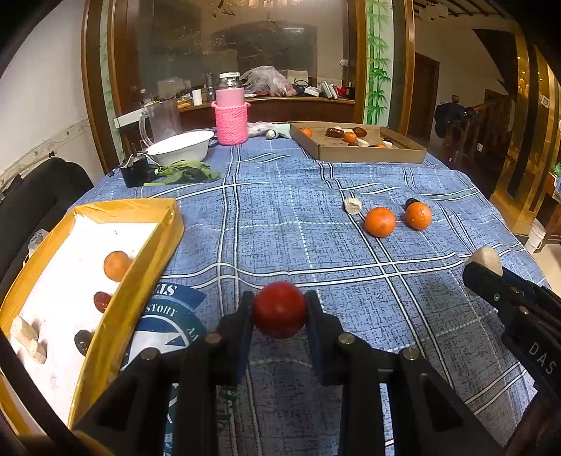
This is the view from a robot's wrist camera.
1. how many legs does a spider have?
A spider has eight legs.
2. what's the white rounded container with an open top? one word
Bowl
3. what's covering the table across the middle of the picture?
A blue patterned tablecloth
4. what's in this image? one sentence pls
A black two-armed gripper holds a round red object over a table with a blue patterned cloth, with fruit, trays, a bowl and a bottle around it.
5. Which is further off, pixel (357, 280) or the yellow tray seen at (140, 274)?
Pixel (357, 280) is more distant.
